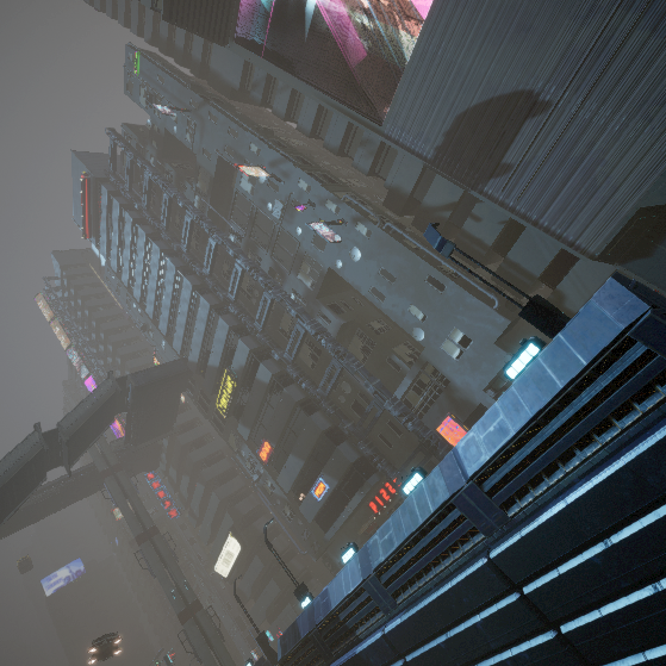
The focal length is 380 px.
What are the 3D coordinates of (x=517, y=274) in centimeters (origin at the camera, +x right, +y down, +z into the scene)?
(1001, -319, 2037)

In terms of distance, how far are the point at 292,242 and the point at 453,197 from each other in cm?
1265

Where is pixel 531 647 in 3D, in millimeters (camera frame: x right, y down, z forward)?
(4704, 7404, 9095)

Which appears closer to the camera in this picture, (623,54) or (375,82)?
(623,54)

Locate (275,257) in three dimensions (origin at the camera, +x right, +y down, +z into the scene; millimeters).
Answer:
(-4623, -6157, 30993)

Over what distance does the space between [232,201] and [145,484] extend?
6288cm

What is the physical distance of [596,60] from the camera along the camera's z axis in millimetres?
13837

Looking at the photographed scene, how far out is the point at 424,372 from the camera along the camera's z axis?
24091 millimetres

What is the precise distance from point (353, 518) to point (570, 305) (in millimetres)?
23963

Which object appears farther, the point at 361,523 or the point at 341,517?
the point at 361,523

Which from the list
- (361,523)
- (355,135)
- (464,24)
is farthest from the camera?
(361,523)

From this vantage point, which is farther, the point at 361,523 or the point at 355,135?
the point at 361,523

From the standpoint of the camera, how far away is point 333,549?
35510 millimetres

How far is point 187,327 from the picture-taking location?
37794mm

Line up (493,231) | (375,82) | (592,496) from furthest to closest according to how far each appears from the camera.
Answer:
(375,82) → (493,231) → (592,496)

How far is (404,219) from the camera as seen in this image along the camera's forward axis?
105ft

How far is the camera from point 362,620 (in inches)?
570

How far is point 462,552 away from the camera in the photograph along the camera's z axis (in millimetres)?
10290

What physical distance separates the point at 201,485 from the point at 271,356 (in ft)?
88.9

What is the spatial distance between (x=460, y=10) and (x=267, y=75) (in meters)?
17.1

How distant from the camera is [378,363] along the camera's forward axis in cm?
2840

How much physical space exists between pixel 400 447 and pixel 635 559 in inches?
797

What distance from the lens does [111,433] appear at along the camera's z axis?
79626 mm
